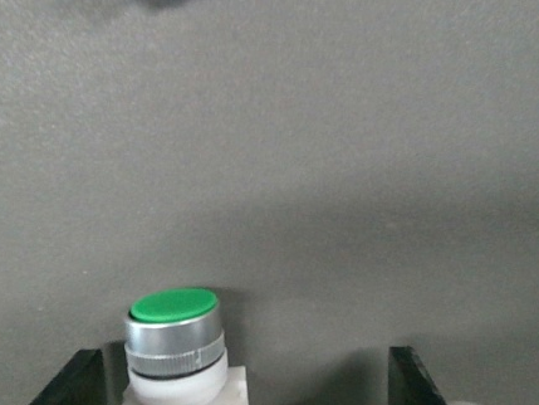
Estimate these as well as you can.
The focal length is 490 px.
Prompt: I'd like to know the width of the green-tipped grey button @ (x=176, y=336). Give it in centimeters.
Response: The breadth of the green-tipped grey button @ (x=176, y=336) is about 2.7 cm.

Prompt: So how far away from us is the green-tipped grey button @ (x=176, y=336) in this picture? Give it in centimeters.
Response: The distance from the camera to the green-tipped grey button @ (x=176, y=336) is 13.2 cm.

